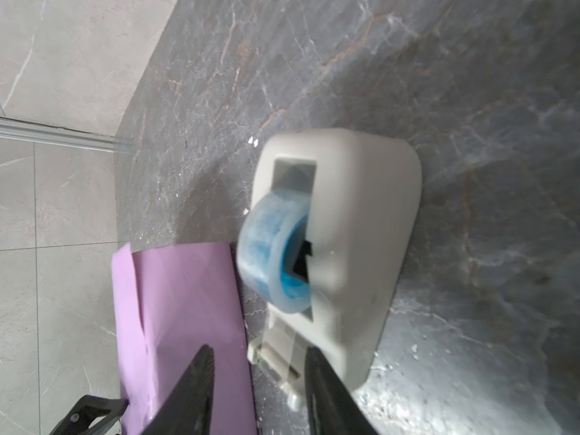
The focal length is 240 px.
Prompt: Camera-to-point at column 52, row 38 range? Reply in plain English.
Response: The point at column 52, row 38 sits about 13.3 inches away.

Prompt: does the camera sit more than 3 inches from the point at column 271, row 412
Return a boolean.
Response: True

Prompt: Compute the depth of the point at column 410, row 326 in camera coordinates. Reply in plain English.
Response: 4.5 inches or so.

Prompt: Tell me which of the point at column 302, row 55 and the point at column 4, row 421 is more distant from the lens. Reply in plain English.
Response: The point at column 4, row 421 is the more distant one.

